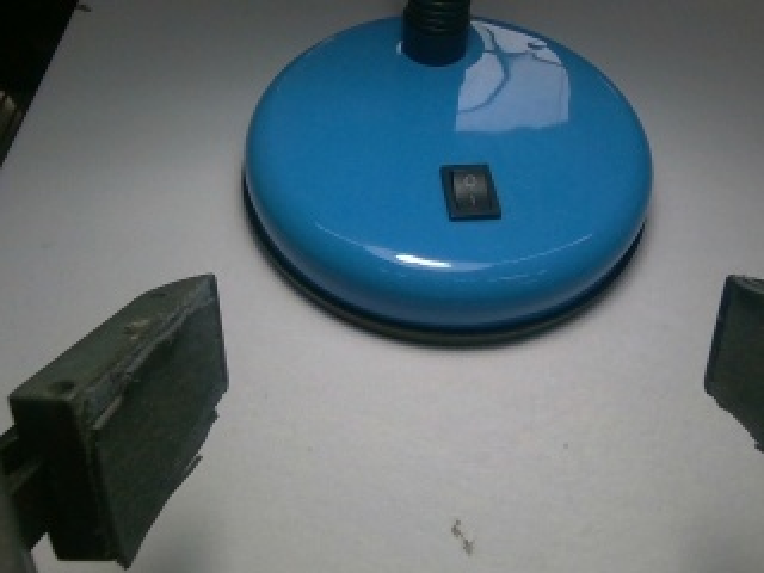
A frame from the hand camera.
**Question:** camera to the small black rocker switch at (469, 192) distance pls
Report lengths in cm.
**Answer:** 15.1

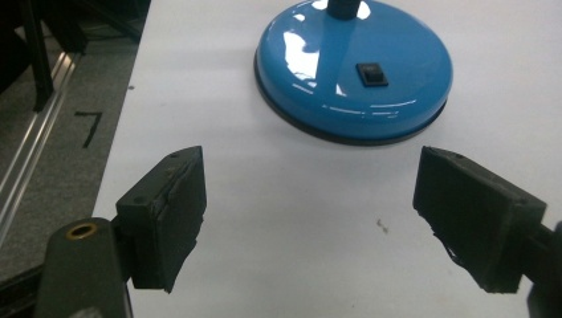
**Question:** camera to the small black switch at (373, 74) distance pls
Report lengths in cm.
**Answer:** 17.7

